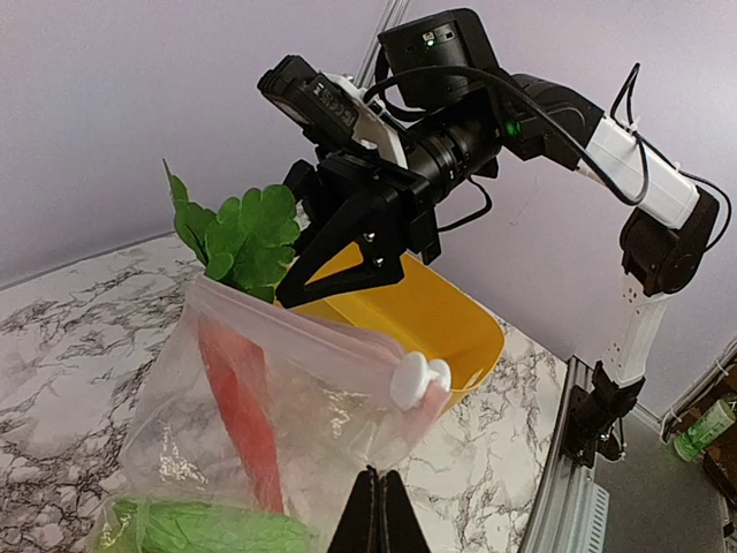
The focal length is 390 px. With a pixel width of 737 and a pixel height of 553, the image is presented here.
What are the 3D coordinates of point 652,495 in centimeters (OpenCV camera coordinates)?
(49.5, 37.8, 50.3)

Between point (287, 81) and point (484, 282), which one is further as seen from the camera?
point (484, 282)

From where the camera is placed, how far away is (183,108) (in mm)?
515

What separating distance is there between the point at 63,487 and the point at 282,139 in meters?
0.704

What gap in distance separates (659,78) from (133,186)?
933 mm

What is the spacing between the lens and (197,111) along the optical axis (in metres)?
0.539

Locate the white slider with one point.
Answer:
(418, 379)

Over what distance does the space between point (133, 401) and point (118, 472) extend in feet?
0.288

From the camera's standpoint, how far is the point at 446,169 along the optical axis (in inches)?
9.89

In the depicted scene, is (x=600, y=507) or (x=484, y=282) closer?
(x=600, y=507)

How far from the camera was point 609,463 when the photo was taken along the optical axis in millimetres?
543

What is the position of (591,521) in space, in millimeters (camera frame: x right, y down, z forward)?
(312, 342, 432)

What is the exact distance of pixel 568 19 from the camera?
57.0cm

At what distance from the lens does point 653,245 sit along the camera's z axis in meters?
0.360

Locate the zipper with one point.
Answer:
(299, 328)

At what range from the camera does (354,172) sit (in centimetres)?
22.7

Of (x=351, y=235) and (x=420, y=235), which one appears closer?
(x=351, y=235)

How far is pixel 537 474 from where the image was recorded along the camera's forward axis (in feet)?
1.588

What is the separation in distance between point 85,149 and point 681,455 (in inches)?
48.19
